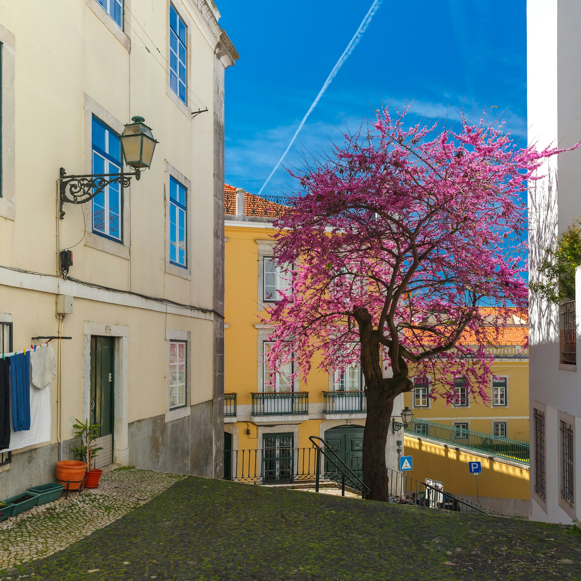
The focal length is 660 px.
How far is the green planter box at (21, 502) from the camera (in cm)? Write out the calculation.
Opposite edges: (9, 516), (39, 494)
Actual size ~ 35.3 cm
Size in the image = sqrt((39 - 9)**2 + (516 - 494)**2) = 37 px
Depth = focal length * actual size / size in the image = 660 * 35.3 / 37 = 629.7 cm
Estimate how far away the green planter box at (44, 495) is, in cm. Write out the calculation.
Opposite edges: (30, 491), (63, 484)
Actual size ~ 34.3 cm
Size in the image = sqrt((63 - 30)**2 + (491 - 484)**2) = 34 px
Depth = focal length * actual size / size in the image = 660 * 34.3 / 34 = 665.8 cm
